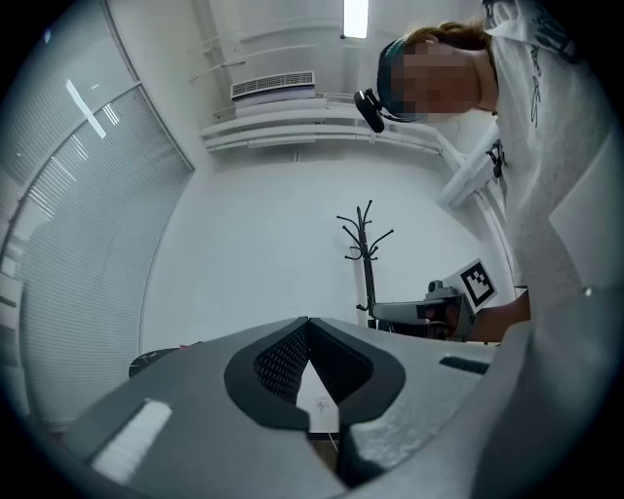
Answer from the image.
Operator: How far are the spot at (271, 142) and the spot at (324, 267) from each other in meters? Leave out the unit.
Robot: 1.58
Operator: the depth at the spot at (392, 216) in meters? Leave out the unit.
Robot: 1.26
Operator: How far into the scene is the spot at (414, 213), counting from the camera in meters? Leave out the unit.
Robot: 1.26
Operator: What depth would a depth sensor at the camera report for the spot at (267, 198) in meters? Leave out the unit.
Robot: 1.43
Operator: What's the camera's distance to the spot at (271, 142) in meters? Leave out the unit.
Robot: 1.52
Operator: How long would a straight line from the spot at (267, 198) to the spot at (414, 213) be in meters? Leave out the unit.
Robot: 1.49
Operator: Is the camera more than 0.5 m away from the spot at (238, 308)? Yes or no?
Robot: yes
